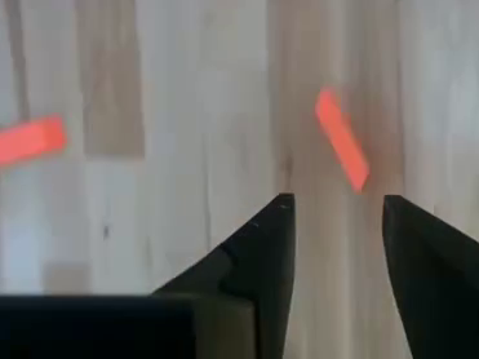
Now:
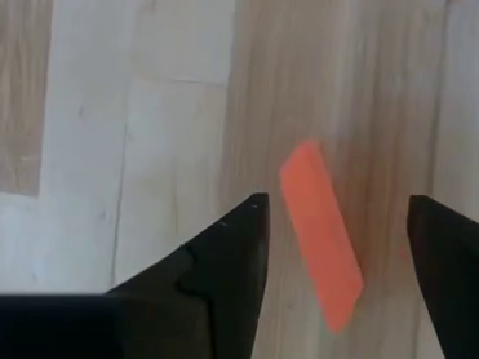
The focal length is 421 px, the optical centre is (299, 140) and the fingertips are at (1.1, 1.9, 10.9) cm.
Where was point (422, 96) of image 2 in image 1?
[389, 61]
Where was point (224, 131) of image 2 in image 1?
[270, 92]
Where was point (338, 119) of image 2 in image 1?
[341, 76]
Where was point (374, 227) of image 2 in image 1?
[372, 140]
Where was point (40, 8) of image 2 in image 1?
[129, 33]
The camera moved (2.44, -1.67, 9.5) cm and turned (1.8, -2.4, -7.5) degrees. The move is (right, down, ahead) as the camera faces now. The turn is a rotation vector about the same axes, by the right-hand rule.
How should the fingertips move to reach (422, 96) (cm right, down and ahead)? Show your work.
In image 1: (389, 61)
Lens distortion: small, but the point shifts too little to triangulate reliably
Depth by eye ≈ 13.9 cm
Right of the camera = (x - centre x) * depth / focal length = (422 - 299) * 13.9 / 421 = 4.1 cm
Down from the camera = (y - centre y) * depth / focal length = (96 - 140) * 13.9 / 421 = -1.5 cm
From the fingertips = (right, down, depth) - fingertips = (4.1, -1.5, 13.9) - (1.1, 1.9, 10.9) = (3.0, -3.4, 3.0) cm
Between the fingers? no
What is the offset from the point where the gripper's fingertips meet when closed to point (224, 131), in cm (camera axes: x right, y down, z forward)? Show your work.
In image 1: (270, 92)
Lens distortion: small
Without the rotation = (270, 92) rotated by (-1.8, 2.4, 7.5) degrees = (293, 103)
Shift in x = 293 - 224 = 69 px
Pixels from centre = 293 - 299 = -6 px
Depth = (focal length * move right - pixels from centre * move ahead) / shift = (421 * 2.44 - (-6) * 9.5) / 69 = (1027.24 - (-57)) / 69 = 1084.24 / 69 = 15.7 cm
Right of the camera = (x - centre x) * depth / focal length = (224 - 299) * 15.7 / 421 = -2.8 cm
Down from the camera = (y - centre y) * depth / focal length = (131 - 140) * 15.7 / 421 = -0.3 cm
From the fingertips = (right, down, depth) - fingertips = (-2.8, -0.3, 15.7) - (1.1, 1.9, 10.9) = (-3.9, -2.2, 4.8) cm
Between the fingers? no
